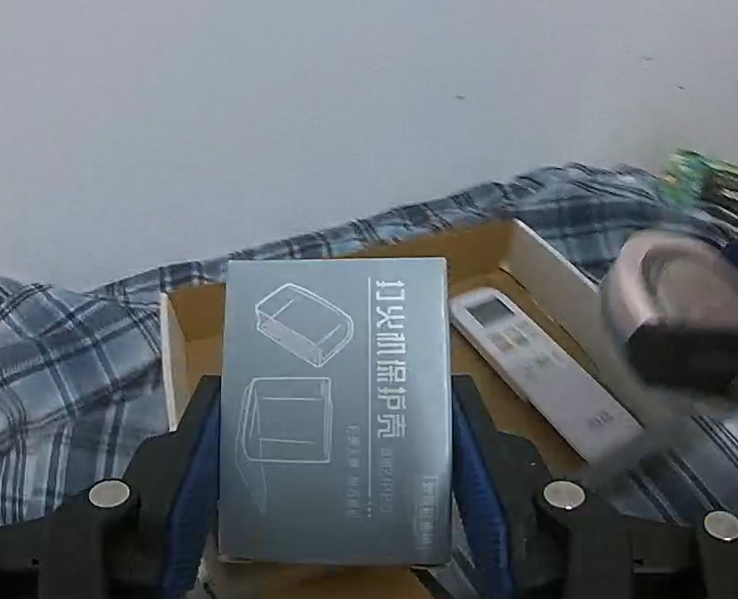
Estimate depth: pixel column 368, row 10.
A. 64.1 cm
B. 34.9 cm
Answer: B.
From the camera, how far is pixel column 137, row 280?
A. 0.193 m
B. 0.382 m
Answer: B.
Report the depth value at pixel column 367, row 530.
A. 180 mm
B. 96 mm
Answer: B.
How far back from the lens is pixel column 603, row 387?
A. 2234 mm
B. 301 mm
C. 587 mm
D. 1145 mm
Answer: B.
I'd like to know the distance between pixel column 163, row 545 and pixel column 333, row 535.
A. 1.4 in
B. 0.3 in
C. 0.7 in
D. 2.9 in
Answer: A.
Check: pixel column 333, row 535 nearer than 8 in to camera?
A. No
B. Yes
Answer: B.
